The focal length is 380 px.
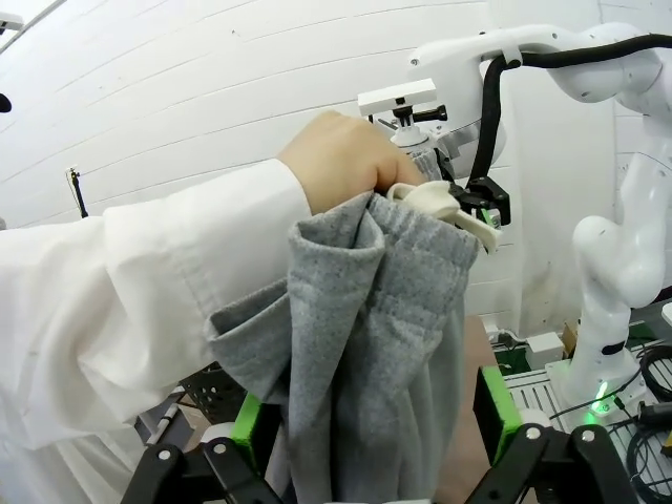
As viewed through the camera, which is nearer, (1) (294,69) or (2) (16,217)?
(1) (294,69)

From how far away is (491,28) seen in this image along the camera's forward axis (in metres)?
1.44

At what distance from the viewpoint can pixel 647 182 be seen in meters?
0.46

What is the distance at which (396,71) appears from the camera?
5.188ft

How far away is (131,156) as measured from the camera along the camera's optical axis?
1.81 m

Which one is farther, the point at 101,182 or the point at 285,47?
the point at 101,182

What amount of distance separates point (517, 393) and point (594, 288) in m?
0.31

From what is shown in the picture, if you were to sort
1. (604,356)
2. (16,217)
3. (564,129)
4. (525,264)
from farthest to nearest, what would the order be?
(16,217) → (525,264) → (564,129) → (604,356)

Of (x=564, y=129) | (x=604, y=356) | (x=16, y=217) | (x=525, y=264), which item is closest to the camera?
(x=604, y=356)

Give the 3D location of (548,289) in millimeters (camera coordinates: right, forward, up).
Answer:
(1090, 1721, -165)

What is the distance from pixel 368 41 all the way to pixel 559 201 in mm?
1166

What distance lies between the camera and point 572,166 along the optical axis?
1.51 meters

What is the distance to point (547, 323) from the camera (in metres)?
1.78

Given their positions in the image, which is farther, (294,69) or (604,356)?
(294,69)

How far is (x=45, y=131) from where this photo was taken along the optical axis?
1782 millimetres

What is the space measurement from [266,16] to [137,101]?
80.5cm

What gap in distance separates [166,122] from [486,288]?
71.95 inches

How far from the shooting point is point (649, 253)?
46.5 cm

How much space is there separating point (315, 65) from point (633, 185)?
1483 millimetres

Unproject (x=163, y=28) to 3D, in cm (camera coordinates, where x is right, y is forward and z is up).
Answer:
(-87.7, 155.9, 116.7)

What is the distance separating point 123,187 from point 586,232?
2115mm

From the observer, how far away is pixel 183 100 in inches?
66.93

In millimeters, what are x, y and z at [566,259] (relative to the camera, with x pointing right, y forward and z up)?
(1159, 1657, -15)
